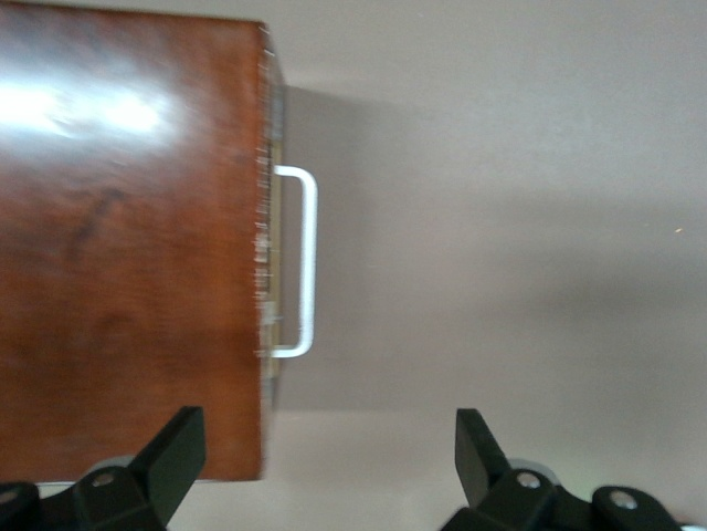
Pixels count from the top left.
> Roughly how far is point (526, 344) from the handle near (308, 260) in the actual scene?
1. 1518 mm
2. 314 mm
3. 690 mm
2
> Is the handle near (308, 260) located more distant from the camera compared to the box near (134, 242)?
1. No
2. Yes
2
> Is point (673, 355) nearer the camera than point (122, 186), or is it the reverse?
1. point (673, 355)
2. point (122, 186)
2
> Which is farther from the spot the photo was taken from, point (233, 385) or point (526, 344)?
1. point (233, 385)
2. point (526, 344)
2
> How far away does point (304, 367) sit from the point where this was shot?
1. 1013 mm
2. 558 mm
2
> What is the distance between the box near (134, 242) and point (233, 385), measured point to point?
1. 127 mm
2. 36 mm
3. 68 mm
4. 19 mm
1
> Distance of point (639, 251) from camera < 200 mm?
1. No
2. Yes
1
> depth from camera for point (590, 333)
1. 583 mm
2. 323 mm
1
